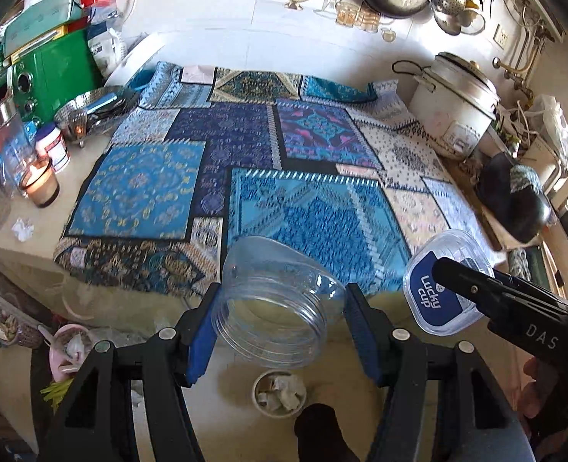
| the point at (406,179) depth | 16 inches |
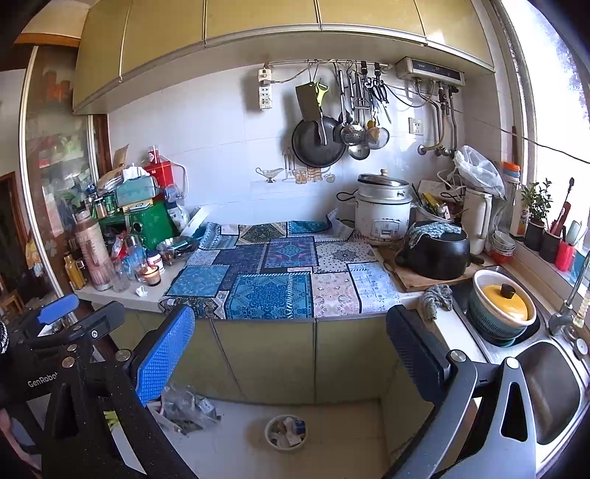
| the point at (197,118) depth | 35 inches |
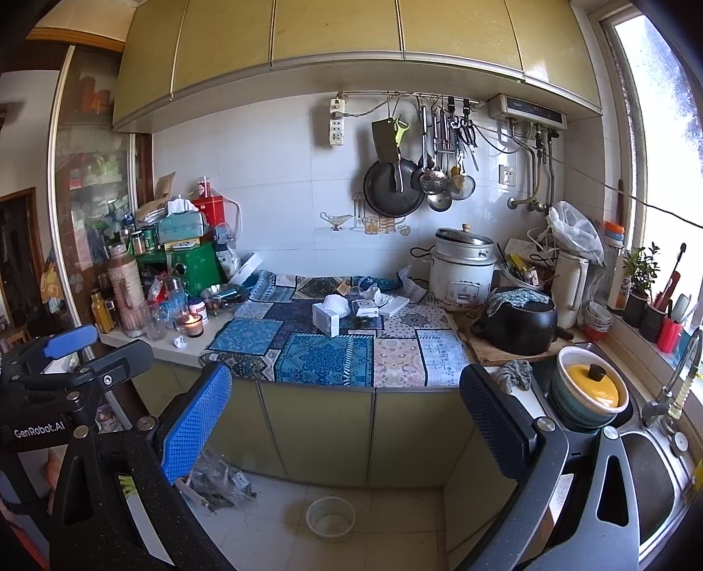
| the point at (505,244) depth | 39 inches |
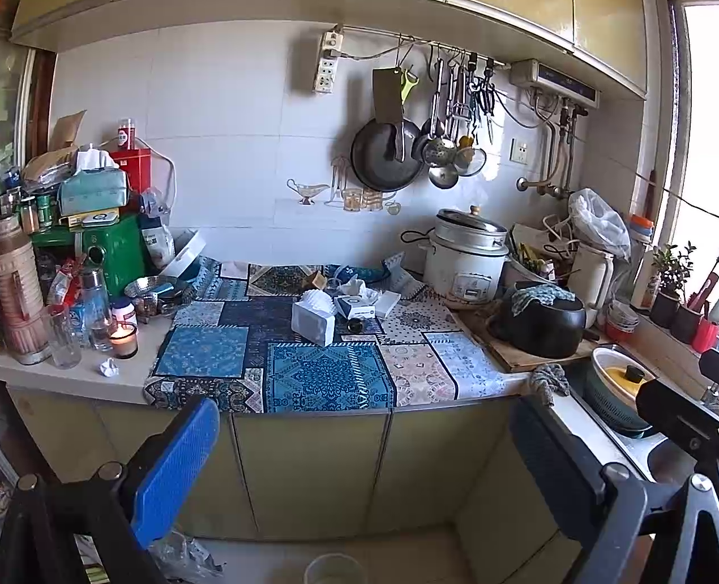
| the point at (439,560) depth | 36 inches |
